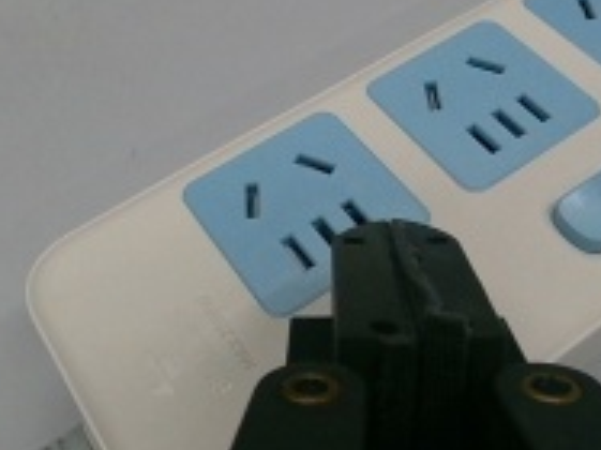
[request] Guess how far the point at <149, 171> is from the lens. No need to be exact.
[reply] The depth is 17 centimetres.
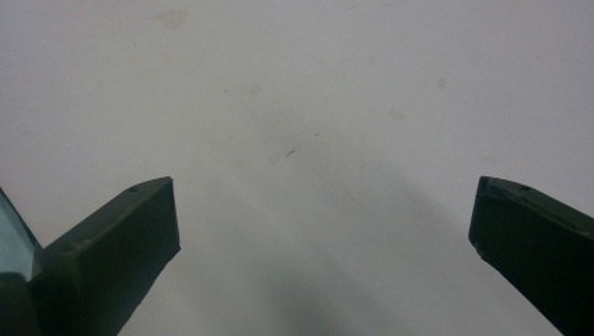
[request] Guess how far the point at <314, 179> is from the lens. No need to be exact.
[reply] The depth is 17 centimetres.
